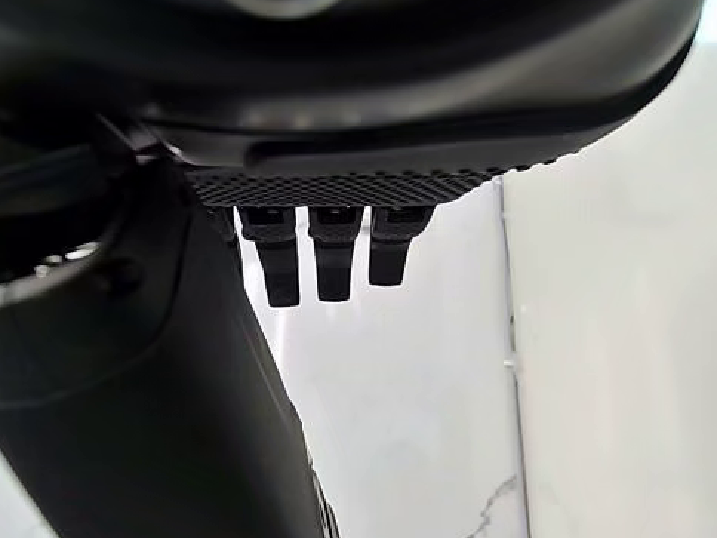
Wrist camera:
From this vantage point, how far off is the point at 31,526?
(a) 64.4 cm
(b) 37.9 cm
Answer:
(b)
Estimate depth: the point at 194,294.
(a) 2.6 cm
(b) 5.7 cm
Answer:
(b)
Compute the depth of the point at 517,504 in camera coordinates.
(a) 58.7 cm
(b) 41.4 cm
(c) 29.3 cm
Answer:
(b)
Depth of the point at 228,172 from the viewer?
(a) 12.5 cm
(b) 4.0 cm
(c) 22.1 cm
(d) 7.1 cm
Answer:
(d)
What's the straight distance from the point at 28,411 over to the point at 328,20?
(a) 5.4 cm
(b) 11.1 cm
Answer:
(a)
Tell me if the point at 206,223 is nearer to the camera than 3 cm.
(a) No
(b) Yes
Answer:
(a)
